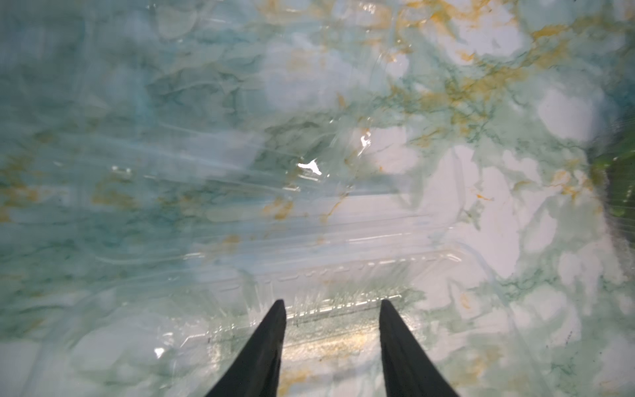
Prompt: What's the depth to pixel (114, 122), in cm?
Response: about 10.7 centimetres

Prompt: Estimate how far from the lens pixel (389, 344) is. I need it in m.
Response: about 0.079 metres

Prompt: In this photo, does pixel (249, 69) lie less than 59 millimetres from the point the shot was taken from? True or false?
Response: false

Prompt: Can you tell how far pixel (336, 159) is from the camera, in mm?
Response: about 135 millimetres

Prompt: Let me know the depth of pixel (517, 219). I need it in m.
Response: about 0.173 metres

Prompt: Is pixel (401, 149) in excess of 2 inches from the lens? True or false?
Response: true

